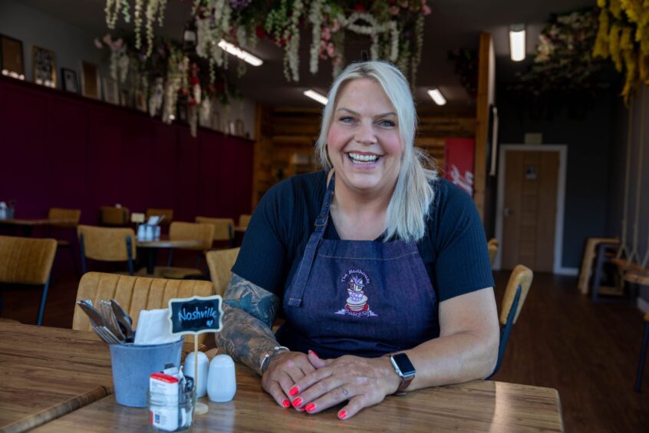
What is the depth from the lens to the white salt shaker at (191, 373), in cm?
120.1
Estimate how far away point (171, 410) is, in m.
1.02
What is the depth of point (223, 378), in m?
1.17
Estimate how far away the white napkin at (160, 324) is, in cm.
113.5
